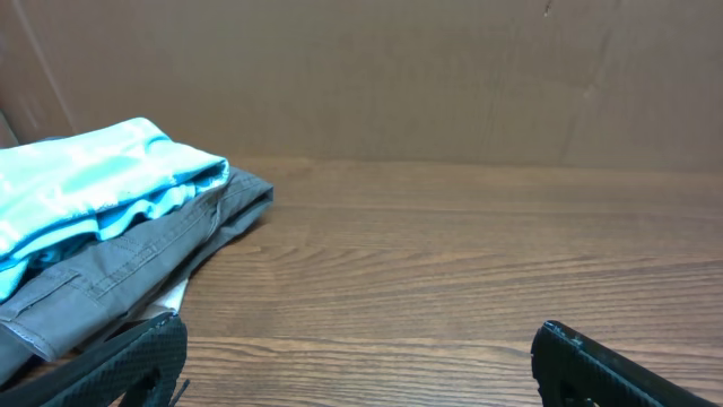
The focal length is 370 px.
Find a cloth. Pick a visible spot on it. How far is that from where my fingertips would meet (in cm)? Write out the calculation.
Where the fingertips would meet: pixel (359, 335), depth ≈ 9.5 cm
Cloth: pixel (102, 286), depth ≈ 25.5 cm
Forward = object depth − fingertip depth = 25.5 − 9.5 = 16.0 cm
Right of the fingertips ≈ -18.3 cm
Down from the fingertips ≈ 2.4 cm
Distance = √(forward² + right² + down²) = √(16.0² + (-18.3)² + 2.4²) = 24.4 cm
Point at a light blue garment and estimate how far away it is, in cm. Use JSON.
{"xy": [94, 179], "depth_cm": 31.6}
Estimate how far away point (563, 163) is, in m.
0.63
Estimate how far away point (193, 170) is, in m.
0.35
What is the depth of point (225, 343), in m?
0.29
